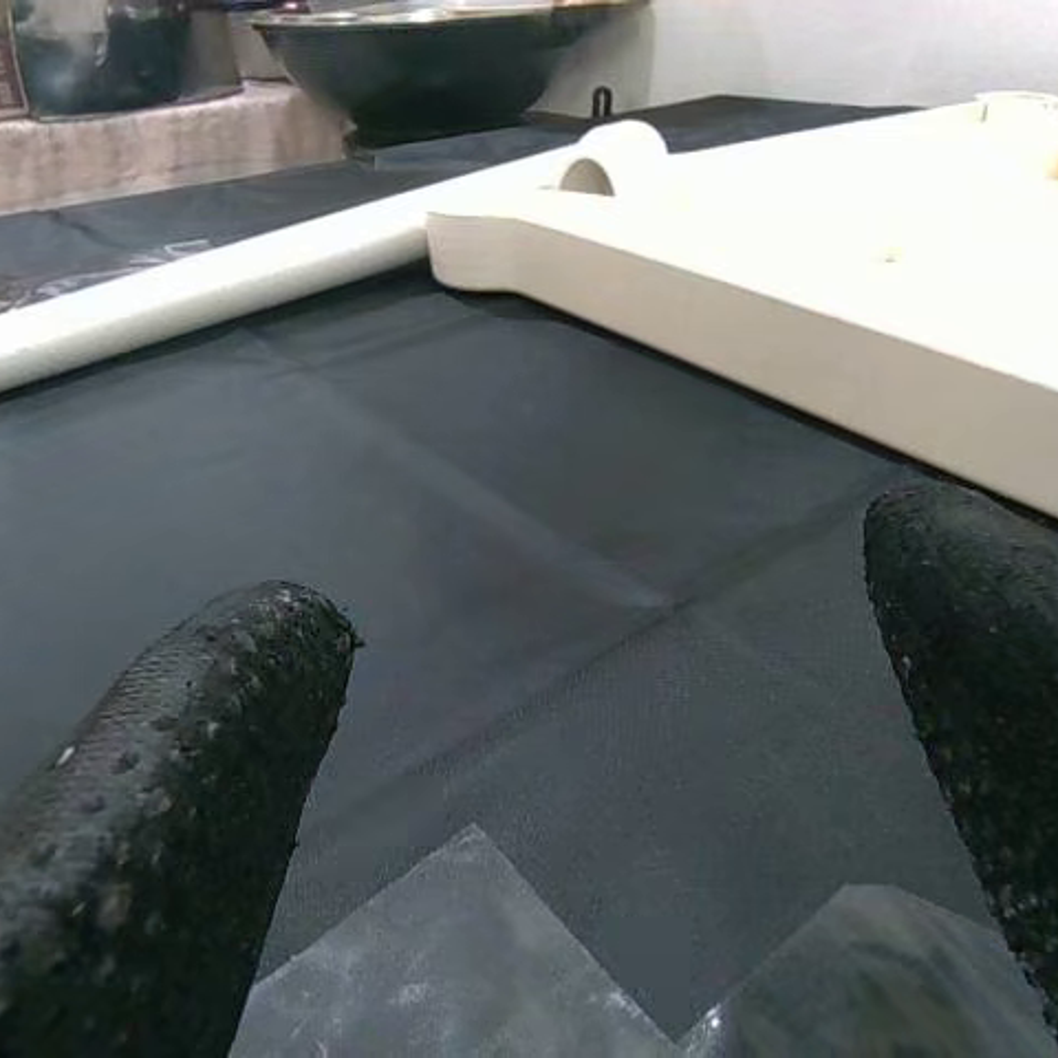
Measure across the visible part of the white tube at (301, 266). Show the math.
Actual size: about 3.0 cm
Endpoints: (290, 228), (310, 293)
Size in pixels = sqrt((310 - 290)^2 + (293 - 228)^2) = 68 px
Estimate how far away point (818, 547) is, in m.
0.233
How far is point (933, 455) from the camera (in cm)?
27.1
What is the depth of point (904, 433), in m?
0.277
